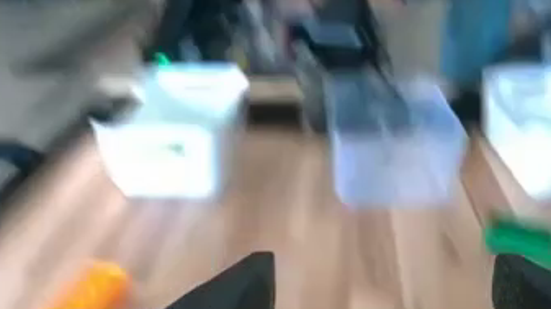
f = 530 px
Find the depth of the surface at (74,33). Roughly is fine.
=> About 461 centimetres.
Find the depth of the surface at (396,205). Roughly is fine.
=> About 56 centimetres.
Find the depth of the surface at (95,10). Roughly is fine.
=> About 511 centimetres.
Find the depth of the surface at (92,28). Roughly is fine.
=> About 474 centimetres.
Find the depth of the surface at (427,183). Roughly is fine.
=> About 54 centimetres.
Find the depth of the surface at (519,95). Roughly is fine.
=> About 69 centimetres.
